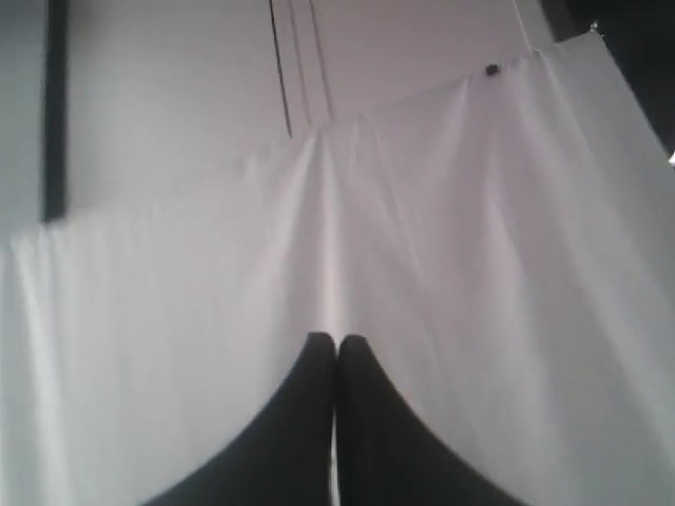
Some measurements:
Q1. what is distance of the surface at <558, 324> to the camera
(Unit: millimetres) Roughly is fine.
A1. 374 mm

Q2. Tell me if the can at <362, 330> is farther away than the surface at <439, 446>.
A2. no can in view

